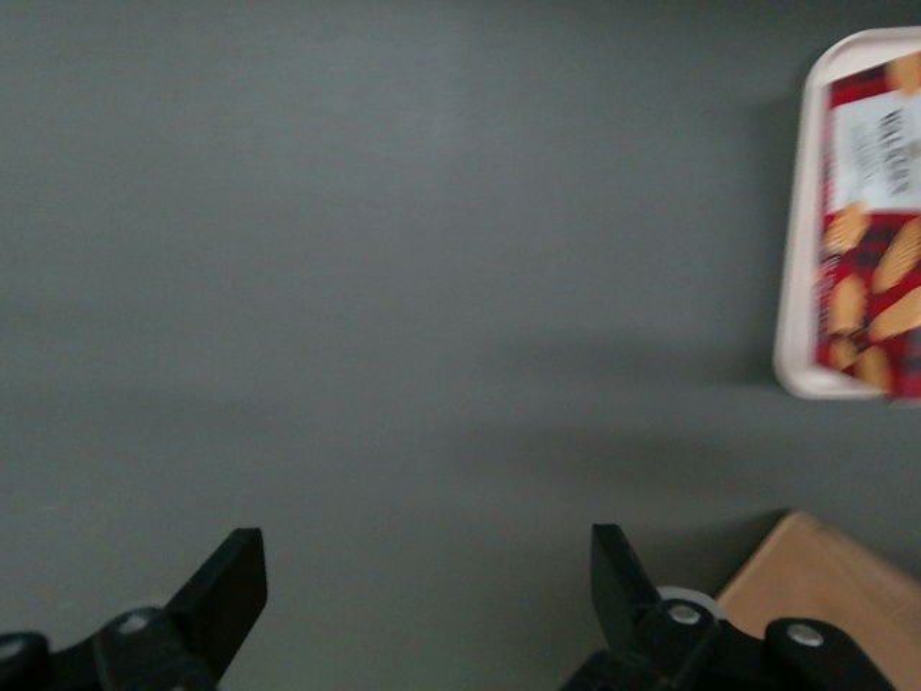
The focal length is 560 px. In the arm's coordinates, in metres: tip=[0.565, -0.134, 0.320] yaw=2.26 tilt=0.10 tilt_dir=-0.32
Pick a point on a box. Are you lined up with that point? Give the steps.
Box: at (865, 275)
Spot straight below the gripper: (480, 332)
Gap right in the image ≈ 0.284 m
Gap up in the image ≈ 0.049 m
Image right, in the arm's axes = (cos(yaw), sin(yaw)) = (cos(2.26), sin(2.26)) = (-0.636, 0.772)
Image up, in the arm's axes = (-sin(yaw), cos(yaw)) = (-0.772, -0.636)
Move = gap right * image right + gap up * image up = 0.284 * (-0.636, 0.772) + 0.049 * (-0.772, -0.636) = (-0.218, 0.188) m
New position = tip + move = (0.565, -0.134) + (-0.218, 0.188) = (0.347, 0.054) m
Length of the move = sqrt((-0.218)^2 + 0.188^2) = 0.288 m
Lined up (within 0.02 m)? 0.288 >= 0.02, so no
